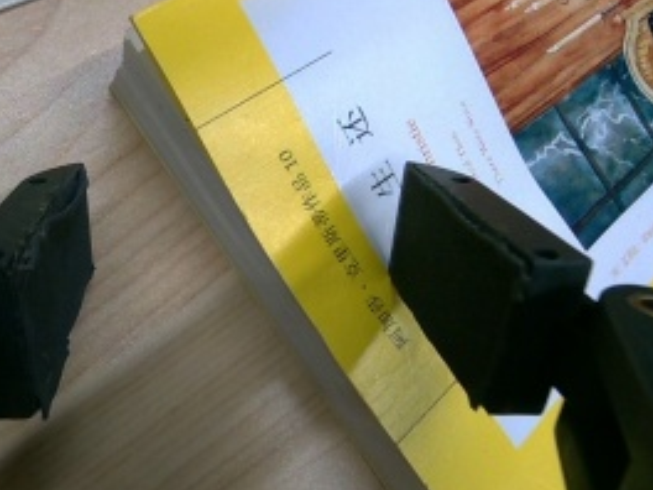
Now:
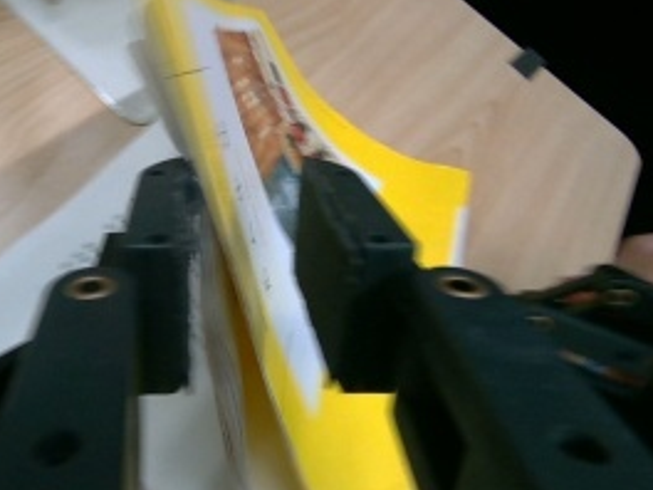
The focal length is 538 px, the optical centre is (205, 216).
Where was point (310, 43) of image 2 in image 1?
out of view
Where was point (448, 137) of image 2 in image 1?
out of view
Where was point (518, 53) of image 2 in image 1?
out of view
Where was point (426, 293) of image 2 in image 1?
on the gripper
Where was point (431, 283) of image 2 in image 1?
on the gripper
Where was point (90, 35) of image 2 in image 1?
out of view
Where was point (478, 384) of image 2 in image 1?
on the gripper
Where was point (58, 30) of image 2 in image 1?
out of view
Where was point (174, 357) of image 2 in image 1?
on the gripper
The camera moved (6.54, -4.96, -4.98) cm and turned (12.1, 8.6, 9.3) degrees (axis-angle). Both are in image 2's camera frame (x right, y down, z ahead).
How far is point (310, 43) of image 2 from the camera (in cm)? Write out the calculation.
Match in image 1: out of view, so can't triangulate
Estimated depth ≈ 34.7 cm
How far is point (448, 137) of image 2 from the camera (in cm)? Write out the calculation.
Match in image 1: out of view, so can't triangulate
Estimated depth ≈ 35.0 cm
